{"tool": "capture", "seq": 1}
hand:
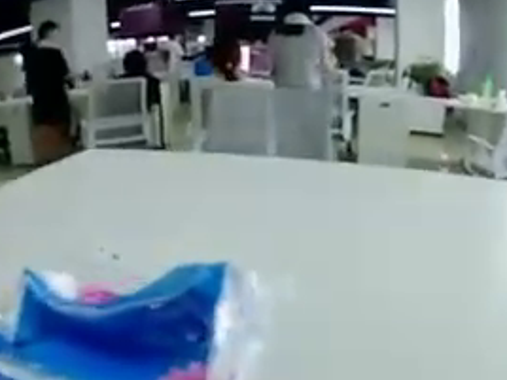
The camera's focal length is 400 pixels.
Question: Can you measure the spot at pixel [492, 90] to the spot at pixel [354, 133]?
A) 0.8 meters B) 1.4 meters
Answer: B)

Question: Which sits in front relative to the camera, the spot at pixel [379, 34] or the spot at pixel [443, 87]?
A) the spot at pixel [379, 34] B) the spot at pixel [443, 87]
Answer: B)

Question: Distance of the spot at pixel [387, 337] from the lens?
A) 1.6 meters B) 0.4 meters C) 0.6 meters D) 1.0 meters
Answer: B)

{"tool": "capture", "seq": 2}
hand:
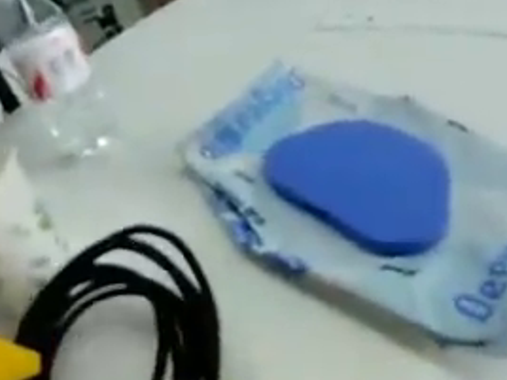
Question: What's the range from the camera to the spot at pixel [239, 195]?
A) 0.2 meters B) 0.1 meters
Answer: A)

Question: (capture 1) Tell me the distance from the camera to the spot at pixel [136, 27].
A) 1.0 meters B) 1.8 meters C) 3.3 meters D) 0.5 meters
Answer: C)

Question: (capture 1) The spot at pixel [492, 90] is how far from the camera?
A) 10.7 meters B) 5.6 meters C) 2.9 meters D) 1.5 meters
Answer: C)

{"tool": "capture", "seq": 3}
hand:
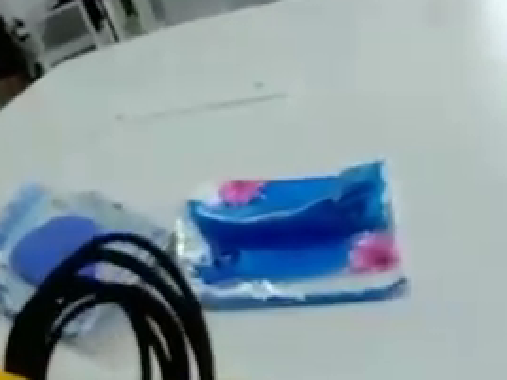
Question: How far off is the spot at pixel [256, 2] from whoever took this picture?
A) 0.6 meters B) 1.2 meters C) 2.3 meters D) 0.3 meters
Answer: B)

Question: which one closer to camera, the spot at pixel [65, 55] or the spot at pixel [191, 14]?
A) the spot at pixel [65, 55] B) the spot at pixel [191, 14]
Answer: B)

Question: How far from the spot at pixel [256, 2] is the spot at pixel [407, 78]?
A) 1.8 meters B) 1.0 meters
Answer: B)

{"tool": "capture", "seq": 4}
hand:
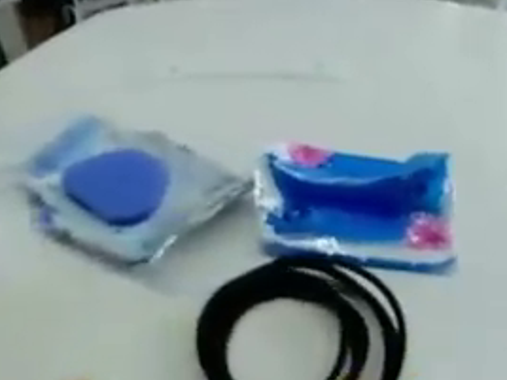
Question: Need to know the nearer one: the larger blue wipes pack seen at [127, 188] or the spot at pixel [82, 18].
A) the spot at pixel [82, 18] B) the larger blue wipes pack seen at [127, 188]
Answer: B)

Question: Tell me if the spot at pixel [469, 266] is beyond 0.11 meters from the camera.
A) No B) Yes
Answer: B)

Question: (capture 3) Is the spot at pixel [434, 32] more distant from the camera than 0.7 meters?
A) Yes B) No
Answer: B)

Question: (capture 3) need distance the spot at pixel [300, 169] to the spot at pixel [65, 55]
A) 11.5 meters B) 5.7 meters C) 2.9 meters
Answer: C)

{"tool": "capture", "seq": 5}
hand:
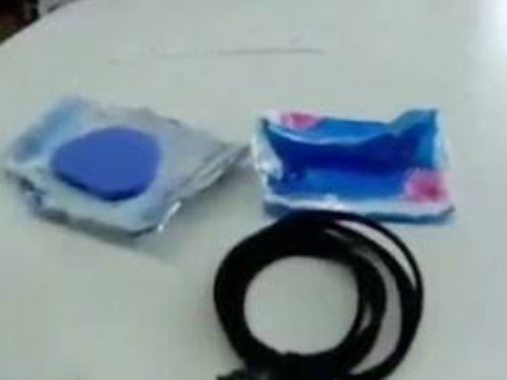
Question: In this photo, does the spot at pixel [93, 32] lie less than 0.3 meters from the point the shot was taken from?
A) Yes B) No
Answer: B)

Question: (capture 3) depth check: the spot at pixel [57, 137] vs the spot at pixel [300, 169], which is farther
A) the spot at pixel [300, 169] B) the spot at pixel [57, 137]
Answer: B)

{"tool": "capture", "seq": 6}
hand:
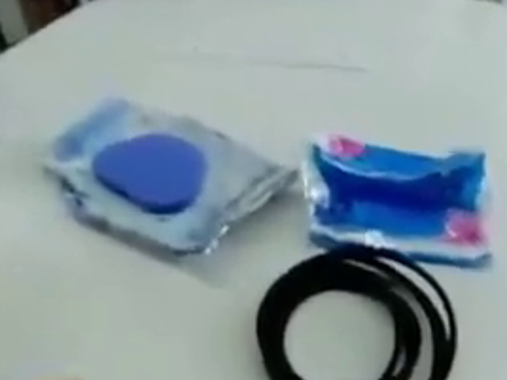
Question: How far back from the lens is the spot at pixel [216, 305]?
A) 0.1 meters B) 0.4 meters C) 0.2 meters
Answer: C)

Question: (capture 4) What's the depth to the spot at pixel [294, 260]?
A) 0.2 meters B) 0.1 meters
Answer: A)

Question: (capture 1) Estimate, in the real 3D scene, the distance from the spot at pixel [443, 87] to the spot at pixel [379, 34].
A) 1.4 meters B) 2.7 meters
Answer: B)

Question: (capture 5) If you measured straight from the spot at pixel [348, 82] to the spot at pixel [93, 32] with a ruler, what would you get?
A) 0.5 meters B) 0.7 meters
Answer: A)

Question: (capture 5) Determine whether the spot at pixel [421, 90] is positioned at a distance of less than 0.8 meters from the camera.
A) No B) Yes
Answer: B)

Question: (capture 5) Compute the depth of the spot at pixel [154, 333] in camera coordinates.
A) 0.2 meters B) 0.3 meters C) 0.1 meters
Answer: A)

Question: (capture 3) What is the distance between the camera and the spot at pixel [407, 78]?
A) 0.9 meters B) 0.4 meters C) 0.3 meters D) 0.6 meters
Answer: B)

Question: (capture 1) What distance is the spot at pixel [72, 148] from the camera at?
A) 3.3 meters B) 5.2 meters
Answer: A)

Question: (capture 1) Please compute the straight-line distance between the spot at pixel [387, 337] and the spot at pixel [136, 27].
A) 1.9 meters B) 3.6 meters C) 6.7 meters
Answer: B)

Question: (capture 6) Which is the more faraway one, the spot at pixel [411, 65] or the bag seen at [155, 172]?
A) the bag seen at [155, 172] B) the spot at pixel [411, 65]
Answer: B)

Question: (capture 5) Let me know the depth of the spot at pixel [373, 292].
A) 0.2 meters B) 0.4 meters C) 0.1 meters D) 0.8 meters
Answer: A)

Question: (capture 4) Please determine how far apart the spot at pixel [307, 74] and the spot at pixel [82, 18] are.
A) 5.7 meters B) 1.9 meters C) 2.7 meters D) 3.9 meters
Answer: C)

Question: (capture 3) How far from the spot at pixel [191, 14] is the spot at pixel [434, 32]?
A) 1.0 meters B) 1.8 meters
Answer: A)

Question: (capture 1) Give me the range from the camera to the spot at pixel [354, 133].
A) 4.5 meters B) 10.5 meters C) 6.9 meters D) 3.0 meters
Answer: D)

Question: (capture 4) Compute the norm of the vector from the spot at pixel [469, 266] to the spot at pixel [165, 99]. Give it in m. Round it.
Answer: 0.4 meters

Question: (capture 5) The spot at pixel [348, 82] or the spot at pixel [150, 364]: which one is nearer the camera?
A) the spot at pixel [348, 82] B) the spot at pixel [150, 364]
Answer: B)

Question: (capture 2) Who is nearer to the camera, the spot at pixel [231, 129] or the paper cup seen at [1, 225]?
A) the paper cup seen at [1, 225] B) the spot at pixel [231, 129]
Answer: A)

